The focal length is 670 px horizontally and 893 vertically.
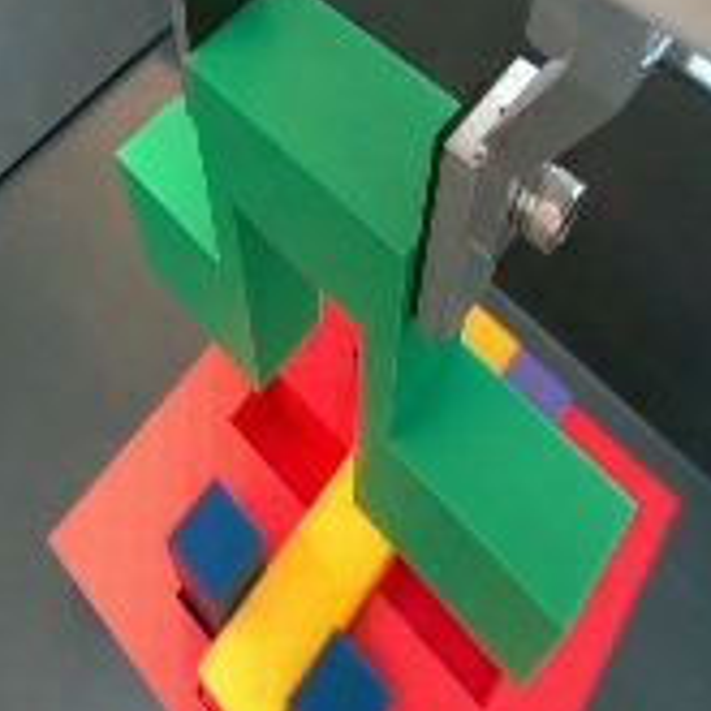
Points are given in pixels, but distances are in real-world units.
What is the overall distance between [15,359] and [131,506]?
14.5 centimetres

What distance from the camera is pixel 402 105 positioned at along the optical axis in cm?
13.9

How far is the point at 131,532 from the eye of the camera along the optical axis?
332mm

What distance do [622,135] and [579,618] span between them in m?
0.189

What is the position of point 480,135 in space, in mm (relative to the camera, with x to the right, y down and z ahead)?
(20, -26, 108)

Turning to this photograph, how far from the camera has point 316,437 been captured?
0.385 m

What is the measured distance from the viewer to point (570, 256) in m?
0.425

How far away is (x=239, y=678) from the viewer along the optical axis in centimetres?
28.6

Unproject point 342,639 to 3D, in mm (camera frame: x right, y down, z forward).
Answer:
(-6, 84, 270)

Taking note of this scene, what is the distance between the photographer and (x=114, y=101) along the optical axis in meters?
0.505

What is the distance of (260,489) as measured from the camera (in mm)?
347

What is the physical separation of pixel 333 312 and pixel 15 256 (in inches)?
9.18

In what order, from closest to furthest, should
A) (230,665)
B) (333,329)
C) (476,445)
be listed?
(476,445) → (230,665) → (333,329)

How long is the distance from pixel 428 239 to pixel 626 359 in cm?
34.2

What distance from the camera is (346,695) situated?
0.862 ft

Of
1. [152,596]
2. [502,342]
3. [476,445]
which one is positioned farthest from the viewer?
[502,342]

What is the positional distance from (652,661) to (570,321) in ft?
0.513

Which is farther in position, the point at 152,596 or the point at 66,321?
the point at 66,321

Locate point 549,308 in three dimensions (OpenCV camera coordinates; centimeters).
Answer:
(12.6, -2.4, 45.5)

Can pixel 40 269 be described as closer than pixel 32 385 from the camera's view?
No

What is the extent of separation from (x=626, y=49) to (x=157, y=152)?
157mm

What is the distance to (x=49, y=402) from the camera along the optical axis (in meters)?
0.409
